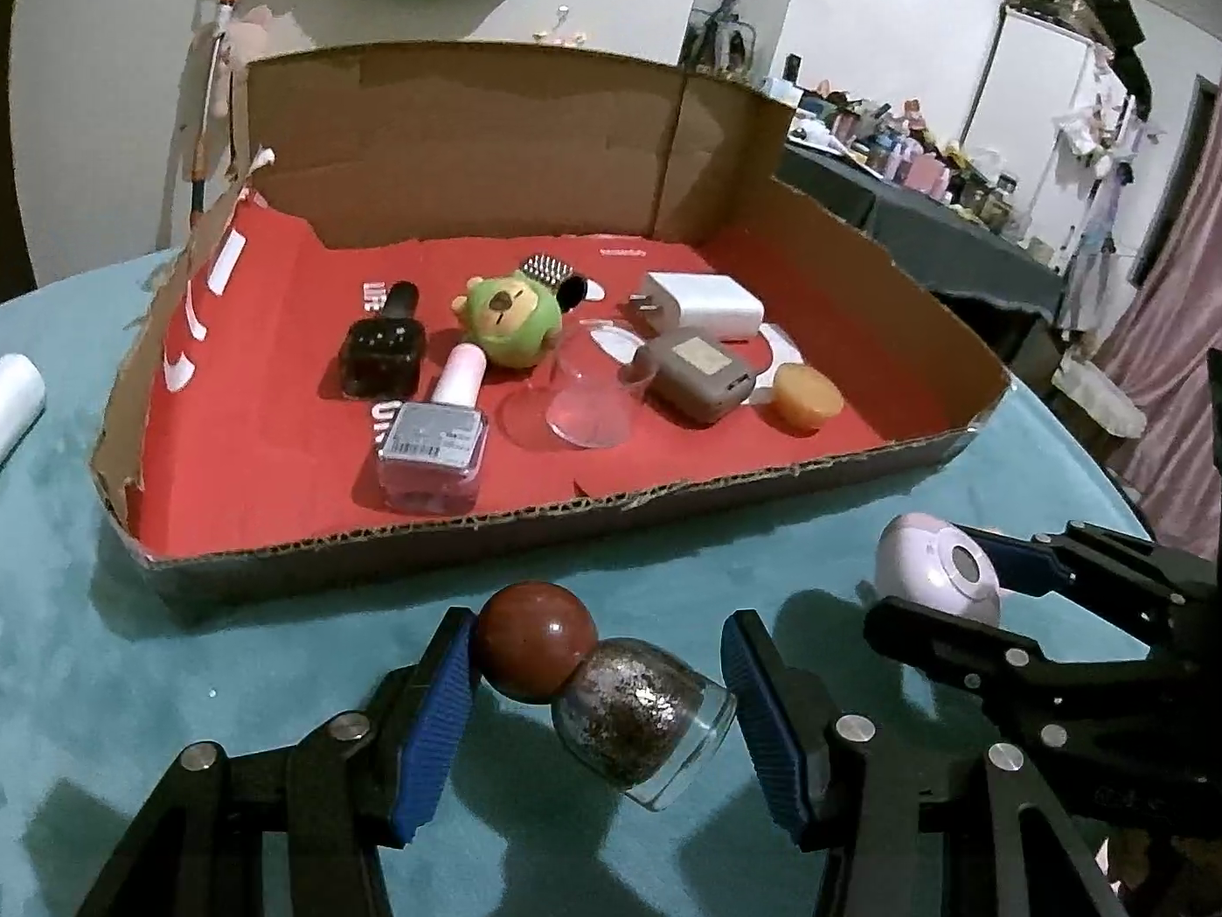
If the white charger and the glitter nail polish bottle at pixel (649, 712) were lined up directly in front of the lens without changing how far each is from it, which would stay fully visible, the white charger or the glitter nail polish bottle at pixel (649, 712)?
the glitter nail polish bottle
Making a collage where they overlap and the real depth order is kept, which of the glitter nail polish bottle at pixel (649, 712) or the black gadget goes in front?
the glitter nail polish bottle
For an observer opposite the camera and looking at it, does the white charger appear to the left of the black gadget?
yes
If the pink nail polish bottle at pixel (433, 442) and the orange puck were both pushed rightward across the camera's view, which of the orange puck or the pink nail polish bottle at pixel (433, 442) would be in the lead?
the orange puck
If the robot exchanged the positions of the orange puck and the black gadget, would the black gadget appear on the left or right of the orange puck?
right
